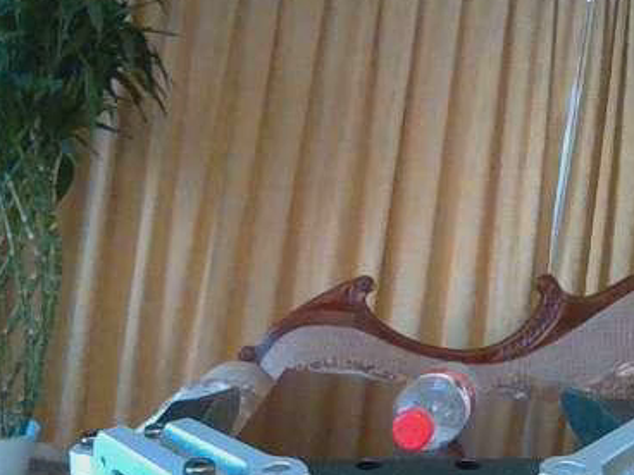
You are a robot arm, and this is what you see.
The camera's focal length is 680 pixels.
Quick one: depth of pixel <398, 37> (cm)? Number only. 259.8
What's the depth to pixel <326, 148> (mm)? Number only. 2603
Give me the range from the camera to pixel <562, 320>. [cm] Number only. 203.2
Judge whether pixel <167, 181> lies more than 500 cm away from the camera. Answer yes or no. no
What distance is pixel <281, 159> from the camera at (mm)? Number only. 2613
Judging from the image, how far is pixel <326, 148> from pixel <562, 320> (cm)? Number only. 109.2
